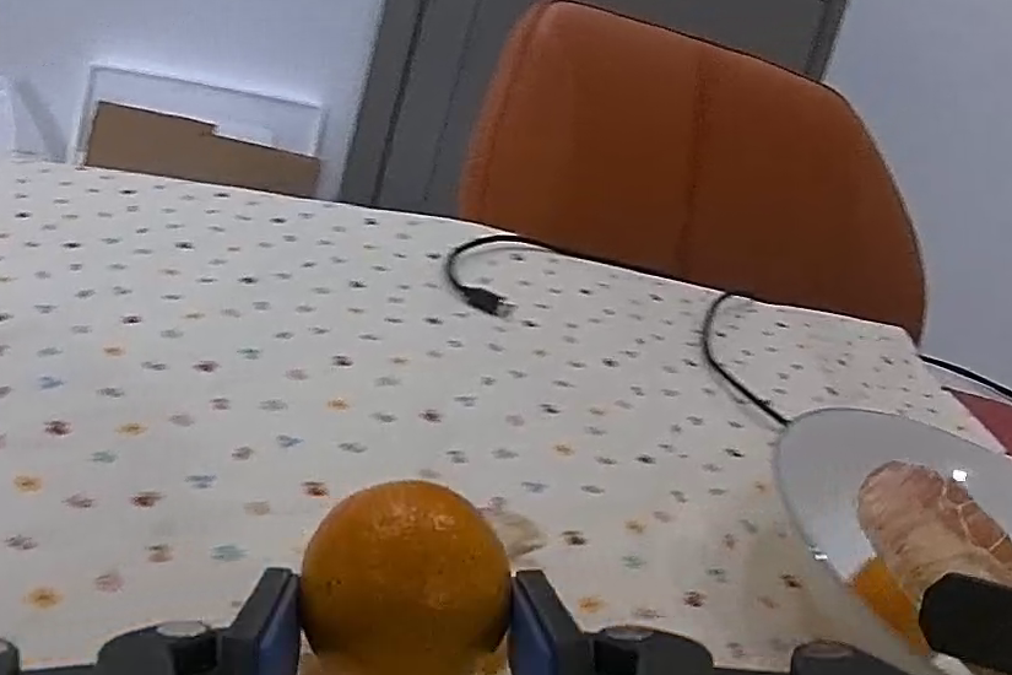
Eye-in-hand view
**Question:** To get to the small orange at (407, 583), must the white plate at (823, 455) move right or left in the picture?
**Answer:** left

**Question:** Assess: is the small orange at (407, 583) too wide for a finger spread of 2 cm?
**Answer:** Yes

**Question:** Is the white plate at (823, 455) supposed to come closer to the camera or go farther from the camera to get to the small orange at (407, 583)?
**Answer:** closer

